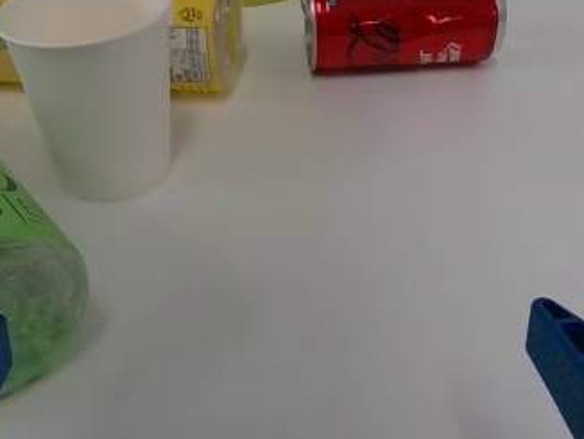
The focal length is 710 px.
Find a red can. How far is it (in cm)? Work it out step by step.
Location: (405, 20)
Endpoints: (305, 28), (503, 14)
Size in pixels = √((503 − 305)² + (28 − 14)²) = 198 px
Real size ≈ 10.6 cm
Depth = focal length × real size / size in pixels = 710 × 10.6 / 198 = 38.0 cm
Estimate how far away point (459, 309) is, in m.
0.250
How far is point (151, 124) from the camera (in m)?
0.296
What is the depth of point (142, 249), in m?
0.282
